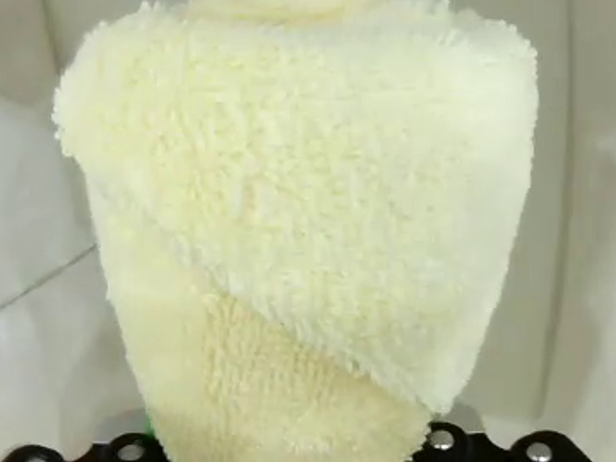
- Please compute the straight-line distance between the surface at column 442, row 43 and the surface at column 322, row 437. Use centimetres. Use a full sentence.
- The direct distance between the surface at column 442, row 43 and the surface at column 322, row 437 works out to 6.2 cm.
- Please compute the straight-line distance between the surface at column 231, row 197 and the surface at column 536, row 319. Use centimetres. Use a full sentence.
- The direct distance between the surface at column 231, row 197 and the surface at column 536, row 319 works out to 21.1 cm.
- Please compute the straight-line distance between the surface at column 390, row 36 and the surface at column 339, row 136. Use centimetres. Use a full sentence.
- The direct distance between the surface at column 390, row 36 and the surface at column 339, row 136 works out to 1.5 cm.
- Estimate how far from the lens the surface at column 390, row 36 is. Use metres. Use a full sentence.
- Seen from the camera, the surface at column 390, row 36 lies at a depth of 0.076 m.
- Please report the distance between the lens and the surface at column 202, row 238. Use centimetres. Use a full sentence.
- Looking through the camera, the surface at column 202, row 238 is about 8.0 cm away.
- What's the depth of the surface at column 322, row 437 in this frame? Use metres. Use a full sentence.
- Along the camera's viewing axis, the surface at column 322, row 437 is 0.096 m out.
